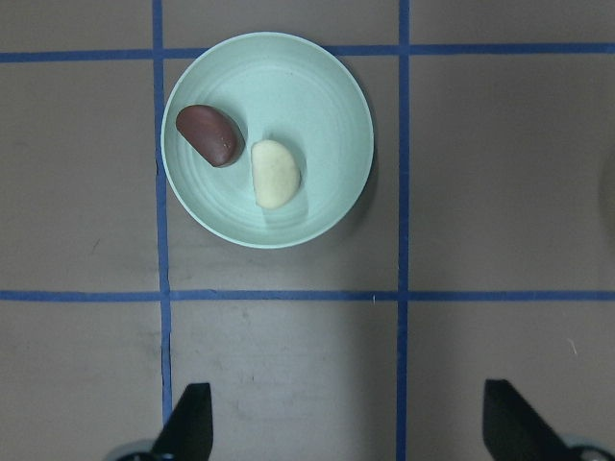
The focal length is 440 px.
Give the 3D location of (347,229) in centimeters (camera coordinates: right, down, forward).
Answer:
(3.6, -0.1, 44.8)

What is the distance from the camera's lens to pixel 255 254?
1.487ft

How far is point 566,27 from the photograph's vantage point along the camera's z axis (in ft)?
1.40

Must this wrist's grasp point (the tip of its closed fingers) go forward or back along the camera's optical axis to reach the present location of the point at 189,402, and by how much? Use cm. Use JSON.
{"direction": "back", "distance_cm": 2.9}

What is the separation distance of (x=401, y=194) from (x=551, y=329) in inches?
8.05

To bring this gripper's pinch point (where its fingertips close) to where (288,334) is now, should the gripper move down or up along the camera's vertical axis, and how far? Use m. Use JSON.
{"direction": "down", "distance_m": 0.050}

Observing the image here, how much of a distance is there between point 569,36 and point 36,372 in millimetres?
638

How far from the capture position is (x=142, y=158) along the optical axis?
44.9cm

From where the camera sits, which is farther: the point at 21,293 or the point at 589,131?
the point at 21,293

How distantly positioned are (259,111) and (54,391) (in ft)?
1.20

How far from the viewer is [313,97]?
43.6 cm

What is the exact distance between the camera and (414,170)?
1.448ft

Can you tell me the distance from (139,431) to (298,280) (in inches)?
9.19

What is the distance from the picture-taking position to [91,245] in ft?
1.50

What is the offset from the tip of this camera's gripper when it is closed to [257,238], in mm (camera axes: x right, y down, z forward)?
(-65, -50, 273)

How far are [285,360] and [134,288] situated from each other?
173mm

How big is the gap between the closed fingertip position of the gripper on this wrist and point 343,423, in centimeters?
33.3

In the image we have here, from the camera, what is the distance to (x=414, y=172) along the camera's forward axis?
0.44m

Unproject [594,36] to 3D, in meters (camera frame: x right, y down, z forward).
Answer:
(0.273, -0.186, 0.426)

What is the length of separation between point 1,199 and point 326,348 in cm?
36.8

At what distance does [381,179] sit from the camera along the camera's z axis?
1.454 feet

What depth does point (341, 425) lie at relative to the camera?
1.513 ft

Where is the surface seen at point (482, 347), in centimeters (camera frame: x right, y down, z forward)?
(17.4, 11.9, 45.1)

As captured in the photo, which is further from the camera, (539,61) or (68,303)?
(68,303)
